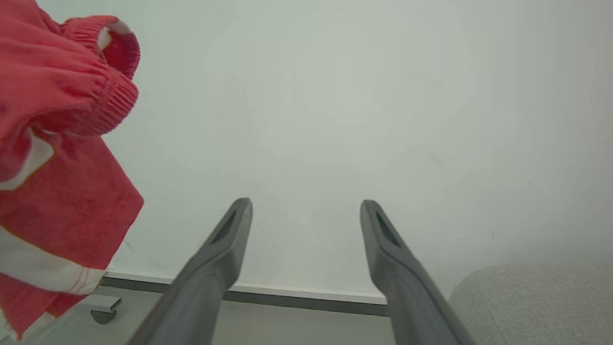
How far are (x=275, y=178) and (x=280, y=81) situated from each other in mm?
229

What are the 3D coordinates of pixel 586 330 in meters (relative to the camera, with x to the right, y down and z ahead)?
(0.296, 0.166, 0.258)

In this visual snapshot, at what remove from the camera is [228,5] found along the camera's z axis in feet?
1.971

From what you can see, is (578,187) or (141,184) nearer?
(578,187)

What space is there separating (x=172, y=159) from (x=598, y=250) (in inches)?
41.51

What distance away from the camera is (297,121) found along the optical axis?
0.640 metres

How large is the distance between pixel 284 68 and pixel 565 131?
23.17 inches

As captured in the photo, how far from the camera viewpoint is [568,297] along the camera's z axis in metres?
0.303

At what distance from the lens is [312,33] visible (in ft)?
1.904

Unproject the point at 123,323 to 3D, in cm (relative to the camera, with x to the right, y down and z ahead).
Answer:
(-54.1, 44.5, 77.4)

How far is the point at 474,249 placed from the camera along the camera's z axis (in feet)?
2.080

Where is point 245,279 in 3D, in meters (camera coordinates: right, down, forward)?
(-0.184, 0.320, 0.811)

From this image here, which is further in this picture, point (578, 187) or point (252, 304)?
point (252, 304)

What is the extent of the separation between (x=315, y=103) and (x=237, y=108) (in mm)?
188

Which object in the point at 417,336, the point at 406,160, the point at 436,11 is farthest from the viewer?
the point at 406,160

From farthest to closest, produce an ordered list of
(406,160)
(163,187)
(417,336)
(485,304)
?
1. (163,187)
2. (406,160)
3. (485,304)
4. (417,336)

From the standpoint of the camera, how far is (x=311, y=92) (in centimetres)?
61.5

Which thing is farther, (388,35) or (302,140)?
(302,140)

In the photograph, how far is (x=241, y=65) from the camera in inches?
24.84

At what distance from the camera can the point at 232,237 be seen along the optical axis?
0.087 m

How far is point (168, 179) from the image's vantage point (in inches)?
30.06

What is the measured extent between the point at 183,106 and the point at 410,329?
73.5 centimetres

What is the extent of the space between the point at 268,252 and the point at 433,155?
49.1cm
